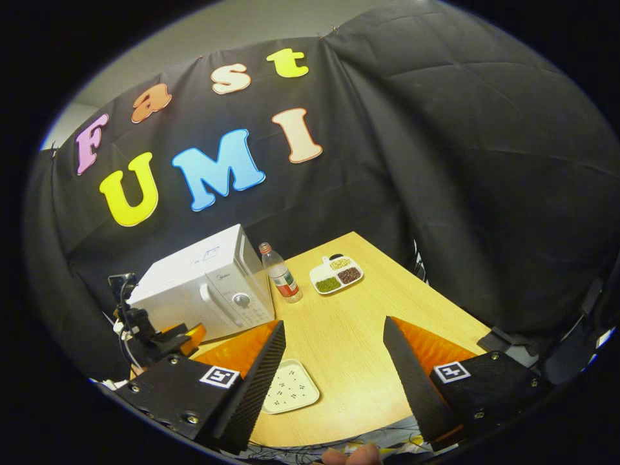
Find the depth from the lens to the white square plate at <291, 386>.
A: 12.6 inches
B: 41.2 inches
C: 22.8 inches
A
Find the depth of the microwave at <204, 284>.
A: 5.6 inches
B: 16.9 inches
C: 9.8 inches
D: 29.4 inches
B
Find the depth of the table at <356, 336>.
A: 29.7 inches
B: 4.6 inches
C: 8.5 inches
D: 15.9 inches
D
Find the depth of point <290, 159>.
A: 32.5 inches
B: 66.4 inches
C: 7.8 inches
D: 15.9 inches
A
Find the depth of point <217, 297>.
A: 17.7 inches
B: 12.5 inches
A
